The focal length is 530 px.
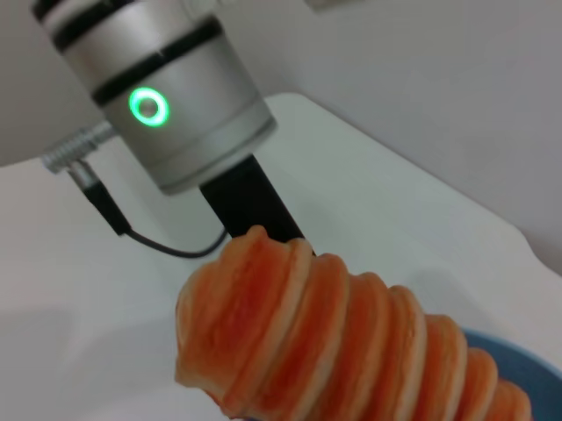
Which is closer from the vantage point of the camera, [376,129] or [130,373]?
[130,373]

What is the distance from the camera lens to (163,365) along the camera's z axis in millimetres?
372

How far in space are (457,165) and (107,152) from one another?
1.257 ft

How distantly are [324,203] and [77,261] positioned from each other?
233 mm

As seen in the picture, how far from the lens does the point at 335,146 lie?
2.021 ft

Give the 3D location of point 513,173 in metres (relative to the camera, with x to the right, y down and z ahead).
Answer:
(0.199, -0.034, 0.473)

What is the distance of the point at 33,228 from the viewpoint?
1.638ft

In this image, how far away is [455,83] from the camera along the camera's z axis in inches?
19.08

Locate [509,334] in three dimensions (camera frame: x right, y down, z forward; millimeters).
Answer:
(163, 90, 392)

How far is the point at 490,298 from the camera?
0.421 metres

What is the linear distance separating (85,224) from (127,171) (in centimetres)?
9.4

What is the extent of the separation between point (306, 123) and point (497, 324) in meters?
0.353

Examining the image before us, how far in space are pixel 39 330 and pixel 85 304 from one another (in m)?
0.036

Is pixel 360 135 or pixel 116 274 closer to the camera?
pixel 116 274

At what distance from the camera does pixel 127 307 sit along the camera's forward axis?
417 mm

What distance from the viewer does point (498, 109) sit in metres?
0.459

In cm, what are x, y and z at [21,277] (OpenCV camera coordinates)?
(-22.0, 5.5, 44.6)

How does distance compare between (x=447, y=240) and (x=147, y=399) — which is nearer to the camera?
(x=147, y=399)

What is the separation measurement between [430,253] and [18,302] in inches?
13.44

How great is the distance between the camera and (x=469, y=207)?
0.520 metres

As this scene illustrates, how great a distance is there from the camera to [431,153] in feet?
1.791
